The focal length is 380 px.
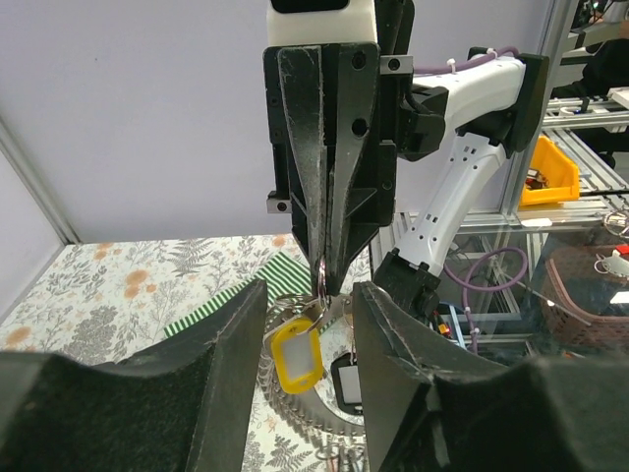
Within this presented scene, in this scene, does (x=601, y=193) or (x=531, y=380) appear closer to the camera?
(x=531, y=380)

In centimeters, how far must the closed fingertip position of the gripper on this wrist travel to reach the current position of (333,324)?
50.9

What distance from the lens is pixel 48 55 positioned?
678 millimetres

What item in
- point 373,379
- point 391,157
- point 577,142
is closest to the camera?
point 373,379

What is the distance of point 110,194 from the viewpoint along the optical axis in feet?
2.821

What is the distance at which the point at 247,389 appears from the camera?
103 mm

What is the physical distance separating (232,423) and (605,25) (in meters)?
1.003

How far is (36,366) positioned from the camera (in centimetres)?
3.3

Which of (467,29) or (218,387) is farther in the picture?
(467,29)

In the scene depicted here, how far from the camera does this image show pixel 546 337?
585 millimetres

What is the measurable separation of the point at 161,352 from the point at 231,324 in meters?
0.021

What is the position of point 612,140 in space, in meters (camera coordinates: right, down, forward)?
(0.911, -0.311, 1.162)

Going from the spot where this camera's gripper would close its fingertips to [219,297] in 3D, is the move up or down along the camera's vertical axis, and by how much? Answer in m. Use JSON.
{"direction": "down", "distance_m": 0.083}

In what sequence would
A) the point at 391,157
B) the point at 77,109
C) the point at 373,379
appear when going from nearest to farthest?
the point at 373,379 < the point at 391,157 < the point at 77,109

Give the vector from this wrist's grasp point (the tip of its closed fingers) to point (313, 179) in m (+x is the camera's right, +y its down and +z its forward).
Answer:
(0.002, -0.047, 0.028)

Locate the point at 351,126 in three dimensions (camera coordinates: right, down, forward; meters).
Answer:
(0.016, -0.055, 0.183)

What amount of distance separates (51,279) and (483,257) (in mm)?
886

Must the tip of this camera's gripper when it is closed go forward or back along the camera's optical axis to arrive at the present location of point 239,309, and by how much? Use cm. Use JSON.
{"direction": "back", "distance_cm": 4.3}

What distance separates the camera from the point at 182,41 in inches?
25.87

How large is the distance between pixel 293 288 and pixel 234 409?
24.15 inches

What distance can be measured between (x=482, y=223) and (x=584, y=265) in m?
0.199

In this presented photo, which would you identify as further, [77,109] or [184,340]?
[77,109]

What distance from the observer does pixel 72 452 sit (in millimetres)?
35

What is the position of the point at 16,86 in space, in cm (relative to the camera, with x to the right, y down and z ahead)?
(-56.9, -29.3, 71.5)

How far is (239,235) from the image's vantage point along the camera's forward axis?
3.022ft

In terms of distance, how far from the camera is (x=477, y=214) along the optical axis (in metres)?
0.833

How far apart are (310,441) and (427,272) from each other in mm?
268
